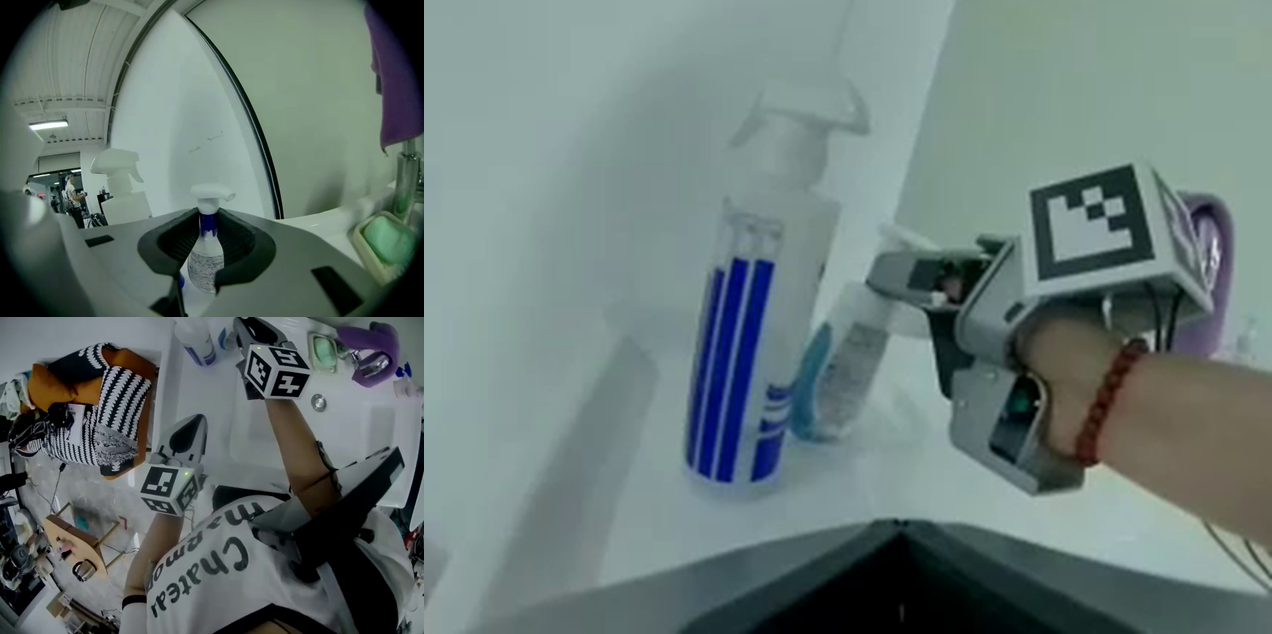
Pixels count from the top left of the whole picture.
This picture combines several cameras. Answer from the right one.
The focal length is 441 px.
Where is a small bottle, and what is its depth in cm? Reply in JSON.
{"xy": [840, 375], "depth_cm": 30.9}
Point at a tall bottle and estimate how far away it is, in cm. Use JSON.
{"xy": [743, 343], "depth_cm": 21.6}
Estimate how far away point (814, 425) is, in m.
0.312
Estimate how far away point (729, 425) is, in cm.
22.8
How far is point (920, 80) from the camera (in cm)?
39.9
